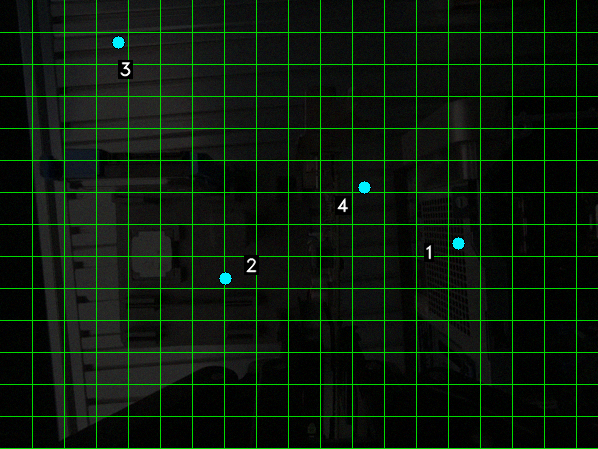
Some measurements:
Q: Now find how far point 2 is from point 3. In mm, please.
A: 298 millimeters
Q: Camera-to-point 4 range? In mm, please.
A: 422 millimeters
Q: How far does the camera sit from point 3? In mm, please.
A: 419 millimeters
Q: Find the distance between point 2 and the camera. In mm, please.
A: 417 millimeters
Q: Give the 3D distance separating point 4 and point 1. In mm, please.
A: 151 millimeters
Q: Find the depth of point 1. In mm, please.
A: 294 millimeters
